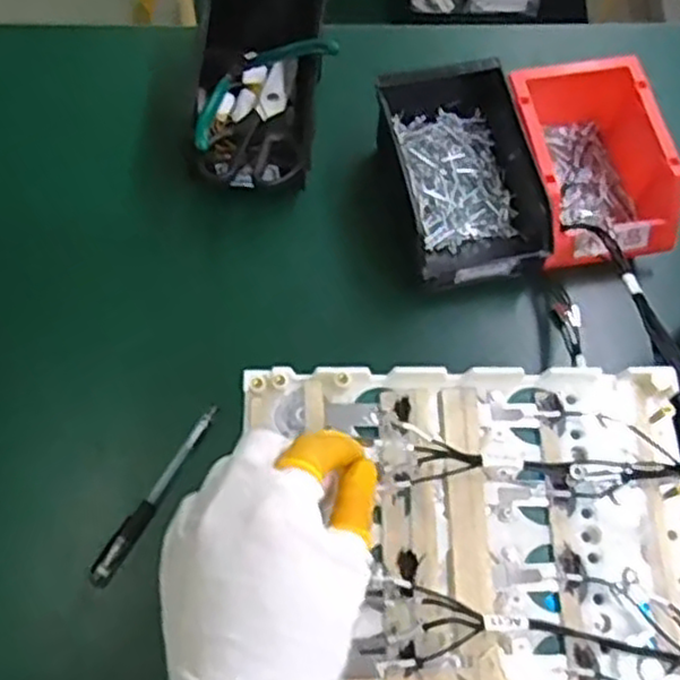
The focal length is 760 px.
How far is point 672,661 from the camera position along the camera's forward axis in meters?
0.366

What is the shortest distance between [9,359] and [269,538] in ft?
1.219

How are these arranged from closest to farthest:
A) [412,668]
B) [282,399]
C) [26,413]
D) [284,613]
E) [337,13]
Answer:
1. [284,613]
2. [412,668]
3. [282,399]
4. [26,413]
5. [337,13]

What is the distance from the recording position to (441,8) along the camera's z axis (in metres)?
1.618

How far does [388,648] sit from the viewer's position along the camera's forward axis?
374mm

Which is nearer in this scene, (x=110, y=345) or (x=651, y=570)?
(x=651, y=570)

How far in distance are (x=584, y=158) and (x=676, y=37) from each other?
195 mm

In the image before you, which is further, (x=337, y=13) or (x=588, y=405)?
(x=337, y=13)

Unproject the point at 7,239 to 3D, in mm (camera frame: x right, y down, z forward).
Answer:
(-275, -83, 616)

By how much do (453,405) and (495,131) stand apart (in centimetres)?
32.3

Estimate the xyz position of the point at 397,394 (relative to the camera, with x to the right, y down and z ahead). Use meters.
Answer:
(0.032, 0.030, 0.425)

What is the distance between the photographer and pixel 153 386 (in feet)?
1.975

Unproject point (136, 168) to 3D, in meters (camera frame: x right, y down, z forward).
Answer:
(-0.178, -0.150, 0.654)

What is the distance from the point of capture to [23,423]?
57.6 centimetres

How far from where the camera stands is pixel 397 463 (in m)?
0.409

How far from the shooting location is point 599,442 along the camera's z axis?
1.383 ft

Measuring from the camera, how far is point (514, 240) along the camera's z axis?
63.2cm

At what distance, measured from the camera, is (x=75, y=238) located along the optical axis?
2.047ft

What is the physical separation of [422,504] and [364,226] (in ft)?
0.982

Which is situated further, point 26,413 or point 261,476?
point 26,413

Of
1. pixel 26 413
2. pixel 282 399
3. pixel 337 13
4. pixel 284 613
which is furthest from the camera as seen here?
pixel 337 13

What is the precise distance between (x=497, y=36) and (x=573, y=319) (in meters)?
0.314

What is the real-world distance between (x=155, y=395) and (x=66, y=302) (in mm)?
106
